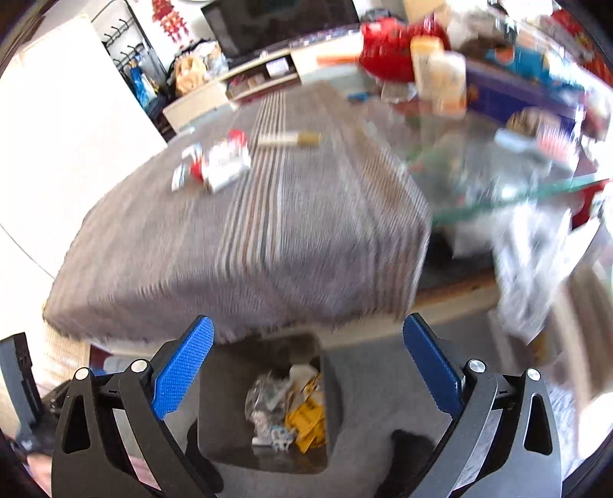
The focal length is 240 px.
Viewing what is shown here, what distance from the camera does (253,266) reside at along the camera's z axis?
0.607 feet

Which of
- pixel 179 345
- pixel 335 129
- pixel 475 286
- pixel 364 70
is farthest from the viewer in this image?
pixel 475 286

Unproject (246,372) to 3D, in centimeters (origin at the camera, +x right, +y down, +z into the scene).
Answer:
(-11.1, 22.3, 38.9)

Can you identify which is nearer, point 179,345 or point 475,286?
point 179,345

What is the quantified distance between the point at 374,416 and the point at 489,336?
0.301m

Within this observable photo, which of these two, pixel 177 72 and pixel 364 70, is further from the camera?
pixel 177 72

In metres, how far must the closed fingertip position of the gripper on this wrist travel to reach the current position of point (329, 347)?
0.389

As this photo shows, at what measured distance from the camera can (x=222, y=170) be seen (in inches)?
9.93

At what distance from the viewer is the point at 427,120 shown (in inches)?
10.43

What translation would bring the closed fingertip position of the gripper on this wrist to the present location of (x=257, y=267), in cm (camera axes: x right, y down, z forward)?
(-3.9, -2.5, 5.5)

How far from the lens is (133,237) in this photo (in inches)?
11.70

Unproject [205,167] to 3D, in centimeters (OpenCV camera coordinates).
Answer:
(-11.9, -10.0, 25.0)

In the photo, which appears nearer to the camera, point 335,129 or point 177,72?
point 335,129

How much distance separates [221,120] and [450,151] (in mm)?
529

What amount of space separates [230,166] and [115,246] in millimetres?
263

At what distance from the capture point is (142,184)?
45.3cm

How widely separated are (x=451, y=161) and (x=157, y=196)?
0.469 meters

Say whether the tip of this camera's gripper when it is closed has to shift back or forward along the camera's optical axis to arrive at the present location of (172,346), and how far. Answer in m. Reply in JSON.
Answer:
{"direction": "back", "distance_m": 0.051}

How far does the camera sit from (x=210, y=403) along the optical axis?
29.2 centimetres

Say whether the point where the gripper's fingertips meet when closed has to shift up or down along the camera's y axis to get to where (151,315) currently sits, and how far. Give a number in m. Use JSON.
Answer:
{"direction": "down", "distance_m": 0.046}

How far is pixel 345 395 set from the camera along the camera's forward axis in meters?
0.416

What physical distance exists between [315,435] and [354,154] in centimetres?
38.9

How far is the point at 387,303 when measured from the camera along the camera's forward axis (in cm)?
23.7

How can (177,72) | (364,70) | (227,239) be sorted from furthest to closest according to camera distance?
(177,72)
(364,70)
(227,239)

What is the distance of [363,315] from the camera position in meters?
0.266

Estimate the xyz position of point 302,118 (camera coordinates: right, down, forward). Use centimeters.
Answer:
(-0.6, -21.1, 33.2)

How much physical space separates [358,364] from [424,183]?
370 millimetres
